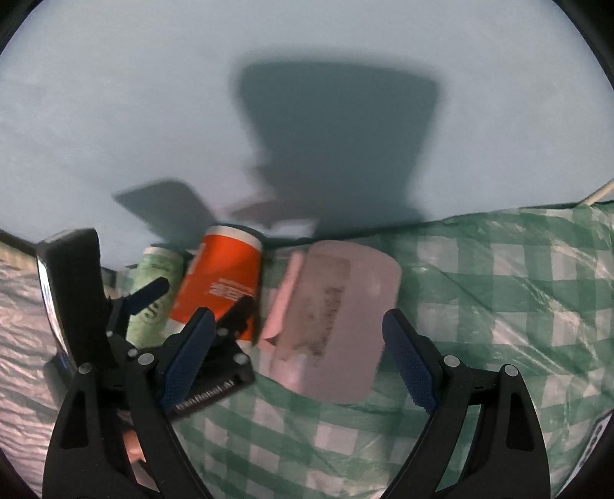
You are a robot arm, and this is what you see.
Point to the pink mug, then give the depth in mm.
Answer: 334,318, 103 millimeters
Give a pixel on a green checked cloth, and its distance along the optical axis in mm.
Answer: 479,291, 128 millimeters
Point to an orange cup.
Answer: 218,280
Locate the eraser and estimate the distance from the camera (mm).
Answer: not in this picture
Is there a green cup in view? Yes or no?
Answer: yes
